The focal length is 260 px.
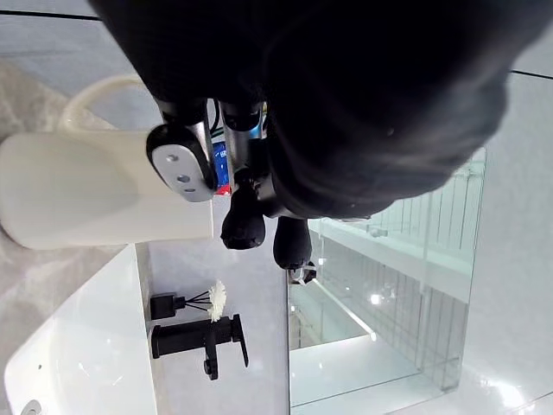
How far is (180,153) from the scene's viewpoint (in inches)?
3.44

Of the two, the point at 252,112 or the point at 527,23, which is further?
the point at 252,112

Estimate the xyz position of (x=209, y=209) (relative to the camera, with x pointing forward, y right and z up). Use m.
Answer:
(0.147, -0.043, 0.003)

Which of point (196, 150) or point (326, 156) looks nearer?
point (326, 156)

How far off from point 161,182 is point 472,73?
131 millimetres

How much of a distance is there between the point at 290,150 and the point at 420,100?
0.092 feet

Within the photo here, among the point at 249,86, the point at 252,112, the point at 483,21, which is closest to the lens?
the point at 483,21

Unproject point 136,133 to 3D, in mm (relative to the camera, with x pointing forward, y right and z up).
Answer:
(139, -79, 43)

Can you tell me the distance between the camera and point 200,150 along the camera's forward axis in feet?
0.30

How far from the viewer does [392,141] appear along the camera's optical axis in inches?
2.05

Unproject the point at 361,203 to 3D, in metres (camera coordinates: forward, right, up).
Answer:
(0.071, 0.021, 0.003)

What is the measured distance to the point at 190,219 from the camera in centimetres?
14.4

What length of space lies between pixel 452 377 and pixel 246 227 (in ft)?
4.06

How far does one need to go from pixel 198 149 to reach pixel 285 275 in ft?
1.92

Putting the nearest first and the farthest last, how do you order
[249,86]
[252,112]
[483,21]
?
[483,21]
[249,86]
[252,112]

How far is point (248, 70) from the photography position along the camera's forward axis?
6.4cm

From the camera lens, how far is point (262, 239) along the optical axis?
3.90 inches

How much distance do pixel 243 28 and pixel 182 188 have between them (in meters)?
0.07

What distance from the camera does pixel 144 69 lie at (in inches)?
2.45

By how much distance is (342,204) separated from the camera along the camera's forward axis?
72mm

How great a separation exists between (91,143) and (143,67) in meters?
0.09

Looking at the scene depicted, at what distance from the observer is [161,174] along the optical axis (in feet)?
0.32
